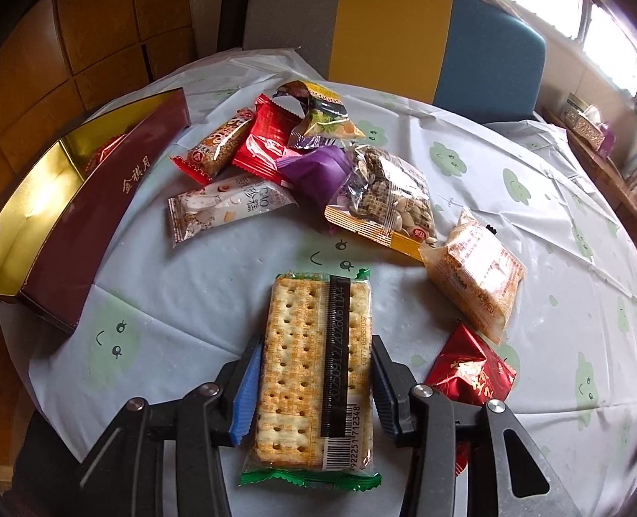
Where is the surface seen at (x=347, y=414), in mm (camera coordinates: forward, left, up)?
(86, -12, -60)

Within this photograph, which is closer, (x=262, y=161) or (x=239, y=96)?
(x=262, y=161)

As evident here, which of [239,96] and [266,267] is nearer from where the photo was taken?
[266,267]

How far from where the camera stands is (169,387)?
0.336ft

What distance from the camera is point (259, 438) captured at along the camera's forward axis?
0.078 m

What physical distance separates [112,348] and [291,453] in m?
0.118

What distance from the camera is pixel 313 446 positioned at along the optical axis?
0.078 metres

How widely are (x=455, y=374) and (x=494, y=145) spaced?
341 mm

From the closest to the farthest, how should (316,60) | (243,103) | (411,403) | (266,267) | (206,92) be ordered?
(411,403) → (266,267) → (243,103) → (206,92) → (316,60)

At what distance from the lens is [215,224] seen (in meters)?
0.156

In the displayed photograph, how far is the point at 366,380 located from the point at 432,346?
0.171ft

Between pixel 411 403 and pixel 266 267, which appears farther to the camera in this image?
pixel 266 267

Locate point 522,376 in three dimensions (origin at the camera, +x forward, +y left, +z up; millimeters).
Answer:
(113, -132, -73)

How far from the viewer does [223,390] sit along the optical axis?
0.242ft

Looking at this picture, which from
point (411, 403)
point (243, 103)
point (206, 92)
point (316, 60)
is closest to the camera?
point (411, 403)

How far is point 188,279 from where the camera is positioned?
0.138 metres

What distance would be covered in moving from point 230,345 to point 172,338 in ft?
0.113

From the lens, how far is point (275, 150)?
0.173 m

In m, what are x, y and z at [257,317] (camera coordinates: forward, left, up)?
(0.130, 0.032, -0.031)

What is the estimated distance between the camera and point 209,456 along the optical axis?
45mm

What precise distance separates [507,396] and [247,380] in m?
0.146

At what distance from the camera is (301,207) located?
0.176 m

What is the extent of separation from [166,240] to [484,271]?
20.5 cm
